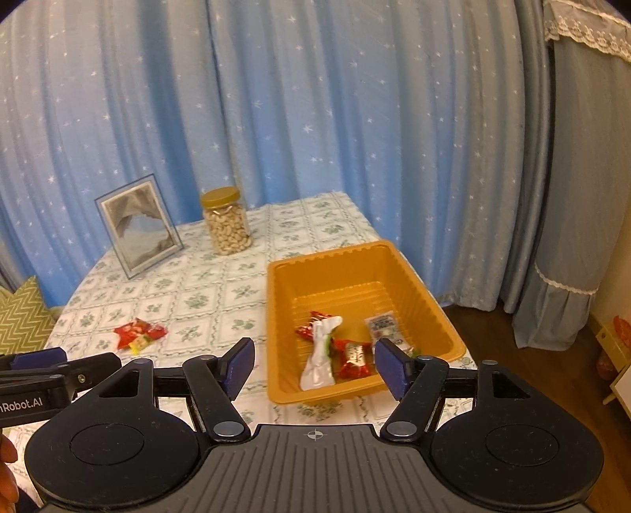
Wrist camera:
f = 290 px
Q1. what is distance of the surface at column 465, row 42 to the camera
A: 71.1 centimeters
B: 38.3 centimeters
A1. A: 71.1 centimeters

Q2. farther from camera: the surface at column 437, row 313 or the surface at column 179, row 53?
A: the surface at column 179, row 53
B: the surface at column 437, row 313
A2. A: the surface at column 179, row 53

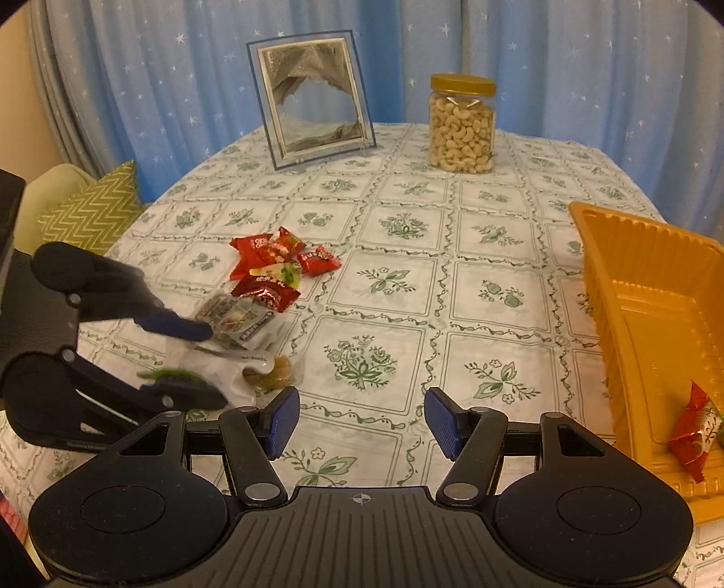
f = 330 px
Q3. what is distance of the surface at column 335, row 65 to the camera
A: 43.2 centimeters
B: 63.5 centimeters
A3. A: 43.2 centimeters

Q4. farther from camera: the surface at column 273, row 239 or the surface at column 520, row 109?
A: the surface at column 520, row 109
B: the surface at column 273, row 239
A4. A: the surface at column 520, row 109

